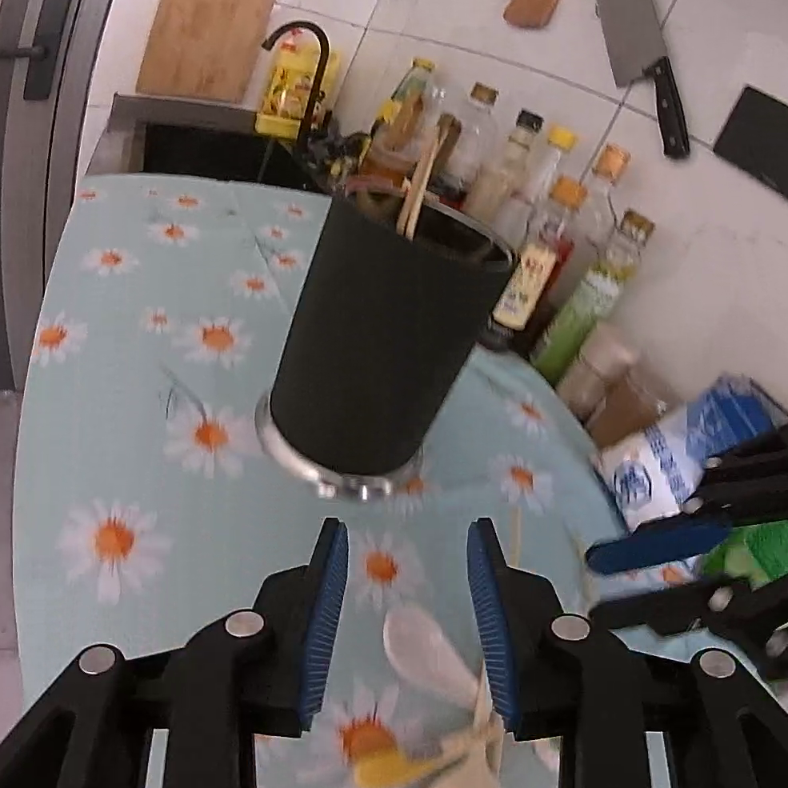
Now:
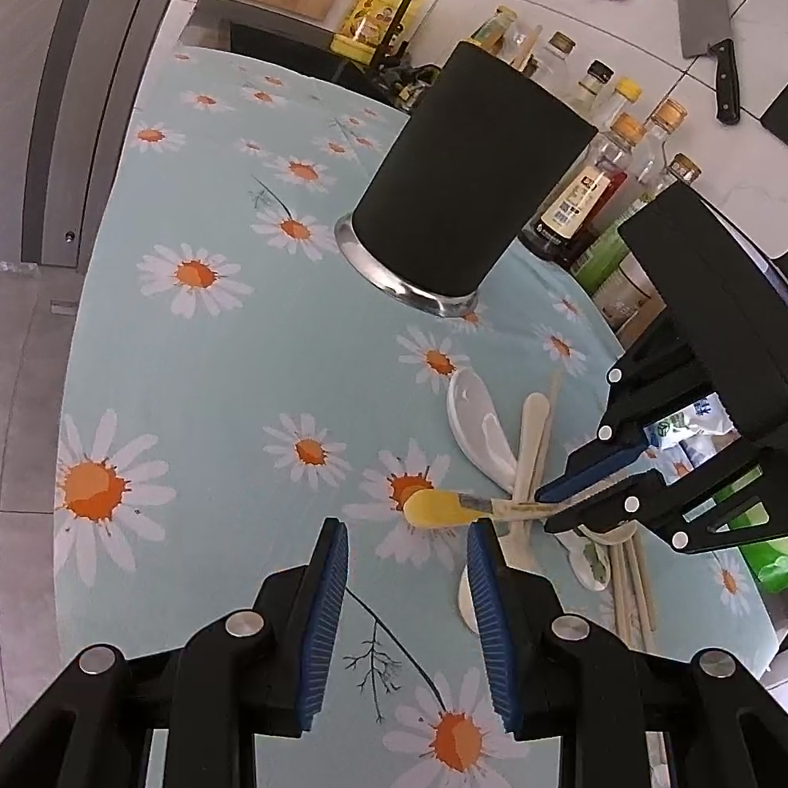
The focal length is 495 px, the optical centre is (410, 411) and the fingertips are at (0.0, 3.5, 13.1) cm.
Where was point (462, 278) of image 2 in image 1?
[396, 449]
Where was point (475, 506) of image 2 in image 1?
[425, 760]
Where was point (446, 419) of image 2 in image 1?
[385, 658]
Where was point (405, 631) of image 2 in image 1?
out of view
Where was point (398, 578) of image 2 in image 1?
out of view
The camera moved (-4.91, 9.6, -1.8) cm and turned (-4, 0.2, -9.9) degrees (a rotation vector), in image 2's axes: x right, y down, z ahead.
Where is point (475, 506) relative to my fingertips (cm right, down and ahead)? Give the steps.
In image 1: (425, 760)
Lens distortion: too large to triangulate
Depth by eye ≈ 22.3 cm
Right of the camera = (x - centre x) * depth / focal length = (475 - 410) * 22.3 / 495 = 2.9 cm
Down from the camera = (y - centre y) * depth / focal length = (506 - 411) * 22.3 / 495 = 4.3 cm
Offset = (right, down, depth) - fingertips = (2.9, 4.3, 22.3) - (0.0, 3.5, 13.1) = (2.9, 0.8, 9.2) cm
Is that point where the fingertips would close? no
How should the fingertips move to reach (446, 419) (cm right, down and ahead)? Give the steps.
In image 1: (385, 658)
Lens distortion: too large to triangulate
Depth by eye ≈ 26.7 cm
Right of the camera = (x - centre x) * depth / focal length = (446 - 410) * 26.7 / 495 = 1.9 cm
Down from the camera = (y - centre y) * depth / focal length = (419 - 411) * 26.7 / 495 = 0.4 cm
Offset = (right, down, depth) - fingertips = (1.9, 0.4, 26.7) - (0.0, 3.5, 13.1) = (1.9, -3.1, 13.6) cm
Is that point where the fingertips would close? no
